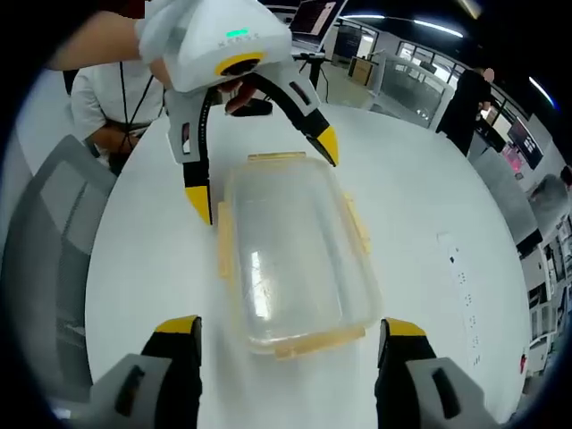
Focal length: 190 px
The camera depth at the table @ (429, 179) is 13.4 in.
The direct distance between the container @ (290, 259) and the table @ (429, 179) works out to 15.2 in.
The container @ (290, 259) has a depth from the camera of 8.3 in.
Pixel (322, 209) sits 9.9 in from the camera.
When pixel (303, 186) and pixel (381, 313) are compared by camera distance, the farther is pixel (303, 186).
